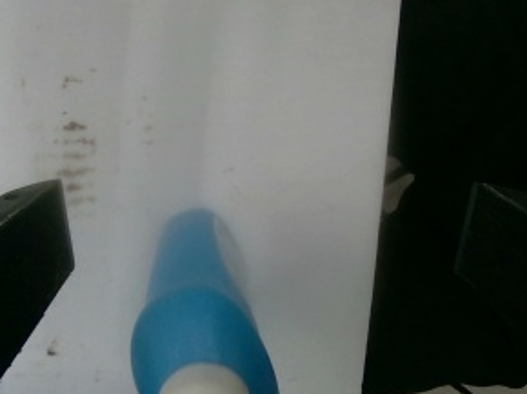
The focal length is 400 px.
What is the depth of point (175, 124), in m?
0.29
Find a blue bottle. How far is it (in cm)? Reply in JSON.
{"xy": [200, 356], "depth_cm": 13.5}
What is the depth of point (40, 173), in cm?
29.3
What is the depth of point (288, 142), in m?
0.30
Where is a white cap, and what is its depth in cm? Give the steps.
Location: (202, 380)
Opposite edges: (168, 380), (240, 380)
Size in pixels = 240 − 168 = 72 px
Real size ≈ 2.4 cm
Distance = focal length × real size ÷ size in pixels = 400 × 2.4 ÷ 72 = 13.3 cm
